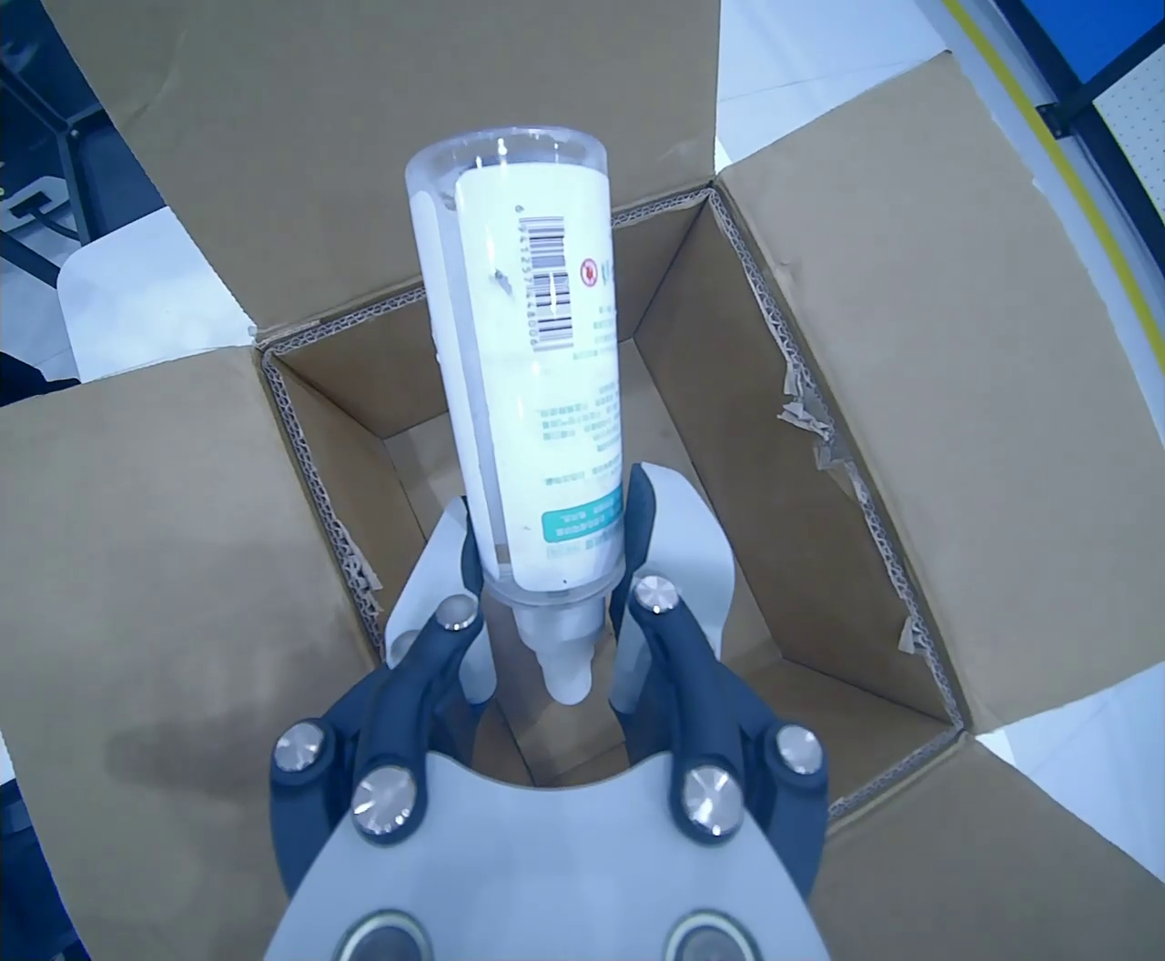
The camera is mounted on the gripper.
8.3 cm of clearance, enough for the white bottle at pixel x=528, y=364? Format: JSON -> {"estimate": true}
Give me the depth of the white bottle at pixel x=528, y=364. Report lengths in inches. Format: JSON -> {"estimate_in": 3.3}
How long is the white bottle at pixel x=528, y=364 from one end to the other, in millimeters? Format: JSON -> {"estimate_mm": 139}
